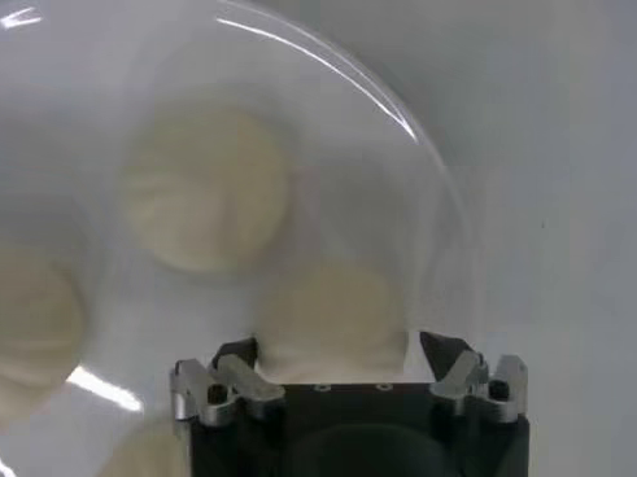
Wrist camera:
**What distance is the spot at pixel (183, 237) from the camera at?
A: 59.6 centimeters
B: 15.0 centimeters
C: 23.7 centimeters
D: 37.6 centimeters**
C

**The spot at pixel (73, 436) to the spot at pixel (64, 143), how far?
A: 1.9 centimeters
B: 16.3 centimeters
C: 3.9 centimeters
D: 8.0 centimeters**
B

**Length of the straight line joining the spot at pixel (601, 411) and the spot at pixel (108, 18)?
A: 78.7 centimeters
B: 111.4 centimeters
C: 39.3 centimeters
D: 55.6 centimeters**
C

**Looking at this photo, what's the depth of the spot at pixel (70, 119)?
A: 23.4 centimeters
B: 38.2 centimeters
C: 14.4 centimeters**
A

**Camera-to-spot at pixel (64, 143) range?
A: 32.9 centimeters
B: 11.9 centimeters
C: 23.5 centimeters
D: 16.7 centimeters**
C

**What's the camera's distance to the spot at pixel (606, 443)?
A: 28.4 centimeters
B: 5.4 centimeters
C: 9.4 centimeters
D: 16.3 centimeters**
A

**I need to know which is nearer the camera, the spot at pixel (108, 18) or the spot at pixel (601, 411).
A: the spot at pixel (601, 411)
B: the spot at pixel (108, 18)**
B

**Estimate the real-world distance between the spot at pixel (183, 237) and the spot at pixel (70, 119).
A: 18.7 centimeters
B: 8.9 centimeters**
B

